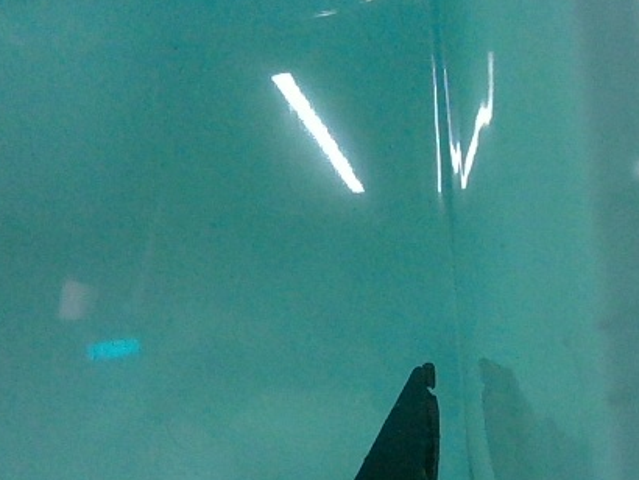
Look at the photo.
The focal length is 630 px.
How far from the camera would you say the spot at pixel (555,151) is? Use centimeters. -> around 6.2 cm
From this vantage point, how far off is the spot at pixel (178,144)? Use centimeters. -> around 15.2 cm
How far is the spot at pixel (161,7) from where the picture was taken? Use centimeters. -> around 14.7 cm
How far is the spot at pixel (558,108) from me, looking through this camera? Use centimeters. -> around 6.0 cm
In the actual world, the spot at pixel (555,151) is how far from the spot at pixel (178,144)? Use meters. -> around 0.107 m
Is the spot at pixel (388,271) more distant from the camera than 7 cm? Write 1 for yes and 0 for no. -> 1
